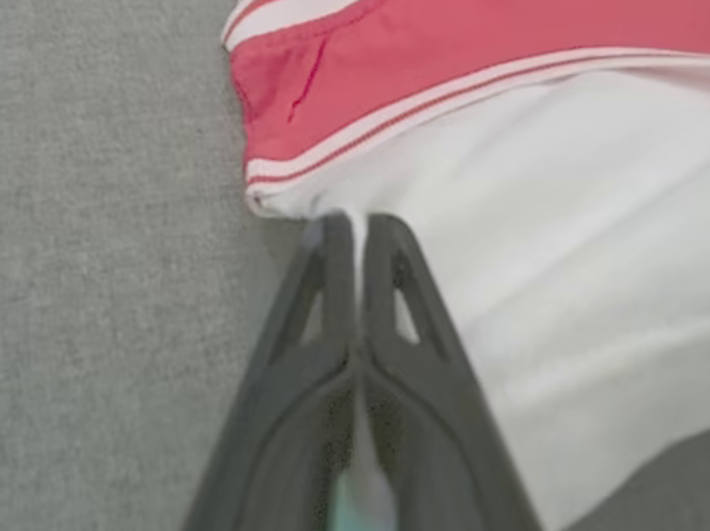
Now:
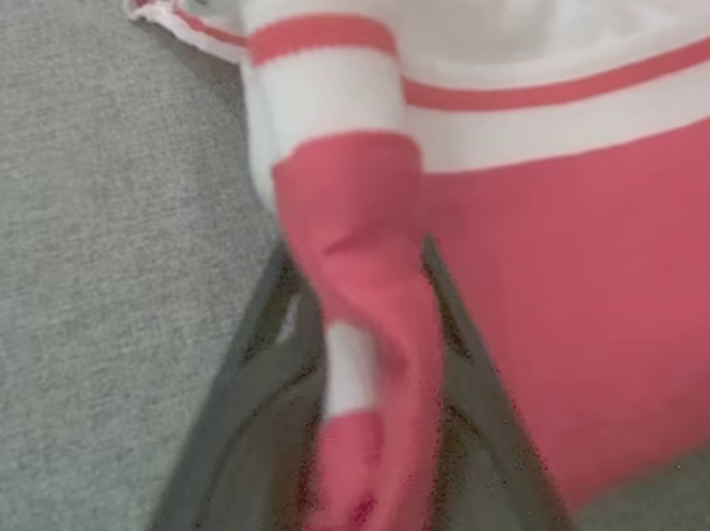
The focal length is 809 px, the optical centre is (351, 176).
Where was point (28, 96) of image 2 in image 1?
[240, 212]
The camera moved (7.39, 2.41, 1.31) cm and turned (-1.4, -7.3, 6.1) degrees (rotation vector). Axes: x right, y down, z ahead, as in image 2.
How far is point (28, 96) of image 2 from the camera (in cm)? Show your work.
Match in image 1: (240, 212)
Lens distortion: small
With the camera's turn undone = (240, 212) rotated by (1.4, 7.3, -6.1) degrees = (347, 198)
Disparity in x = 347 - 28 = 319 px
Pixels from centre = 347 - 351 = -4 px
Depth = (focal length * move right - pixels from centre * move ahead) / disparity = (809 * 7.39 - (-4) * 1.31) / 319 = (5978.51 - (-5.24)) / 319 = 5983.75 / 319 = 18.8 cm
